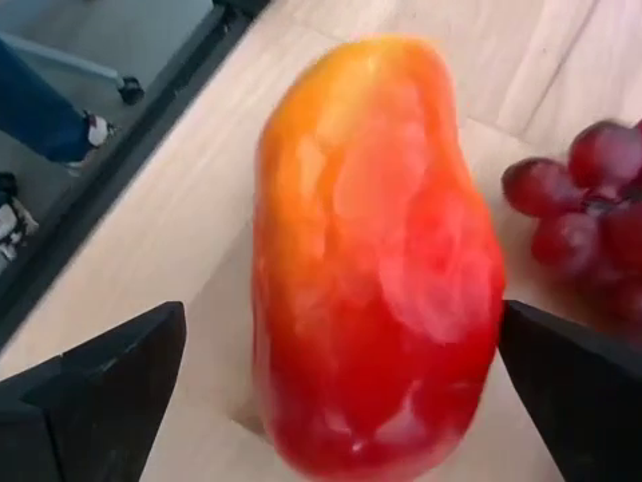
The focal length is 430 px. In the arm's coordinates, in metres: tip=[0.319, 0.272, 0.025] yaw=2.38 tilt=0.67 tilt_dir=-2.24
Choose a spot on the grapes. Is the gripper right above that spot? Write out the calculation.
Grapes: at (629, 229)
Spot straight below the gripper: (339, 316)
Offset right in the picture ≈ 0.072 m
Offset up in the picture ≈ 0.020 m
Picture right, in the arm's axes = (cos(yaw), sin(yaw)) = (cos(2.38), sin(2.38)) = (-0.724, 0.690)
Picture up, in the arm's axes = (-sin(yaw), cos(yaw)) = (-0.690, -0.724)
Move = offset right * picture right + offset up * picture up = 0.072 * (-0.724, 0.690) + 0.020 * (-0.690, -0.724) = (-0.066, 0.035) m
Target = tip + move = (0.319, 0.272) + (-0.066, 0.035) = (0.253, 0.307) m
Distance to move = sqrt((-0.066)^2 + 0.035^2) = 0.075 m
Lined up (within 0.02 m)? 0.075 >= 0.02, so no
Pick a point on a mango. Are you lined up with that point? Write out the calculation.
Mango: at (376, 261)
Spot straight below the gripper: (339, 316)
Offset right in the picture ≈ 0.007 m
Offset up in the picture ≈ 0.006 m
Picture right, in the arm's axes = (cos(yaw), sin(yaw)) = (cos(2.38), sin(2.38)) = (-0.724, 0.690)
Picture up, in the arm's axes = (-sin(yaw), cos(yaw)) = (-0.690, -0.724)
Move = offset right * picture right + offset up * picture up = 0.007 * (-0.724, 0.690) + 0.006 * (-0.690, -0.724) = (-0.009, 0.000) m
Target = tip + move = (0.319, 0.272) + (-0.009, 0.000) = (0.310, 0.272) m
Distance to move = sqrt((-0.009)^2 + 0.000^2) = 0.009 m
Lined up (within 0.02 m)? 0.009 < 0.02, so yes
